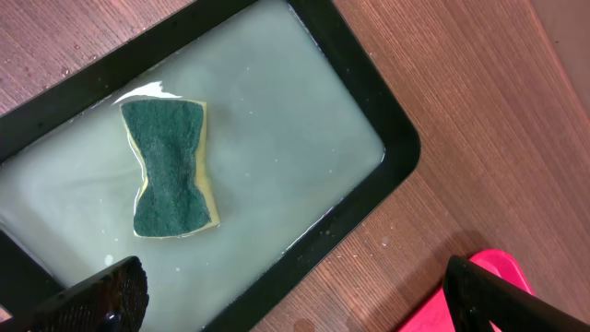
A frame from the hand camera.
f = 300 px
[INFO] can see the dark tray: yes
